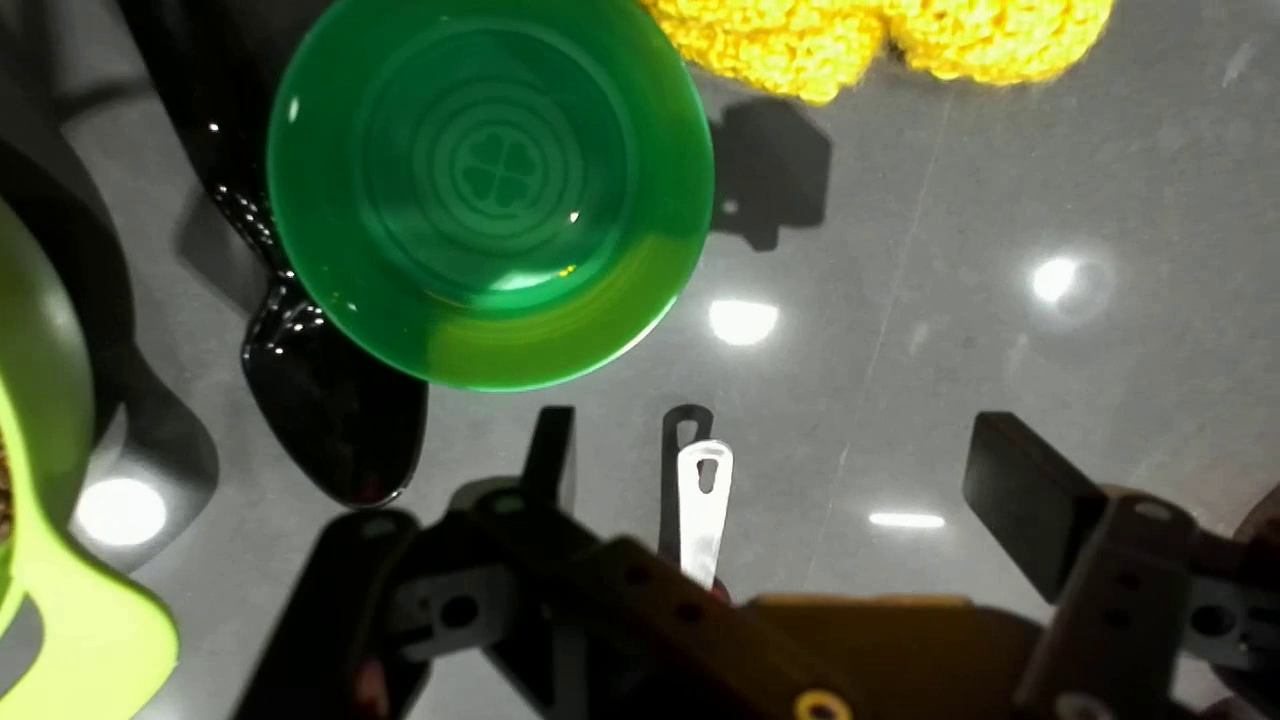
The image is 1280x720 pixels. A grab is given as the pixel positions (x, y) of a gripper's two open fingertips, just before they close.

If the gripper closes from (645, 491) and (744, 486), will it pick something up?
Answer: Yes

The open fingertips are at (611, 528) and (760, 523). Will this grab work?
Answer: Yes

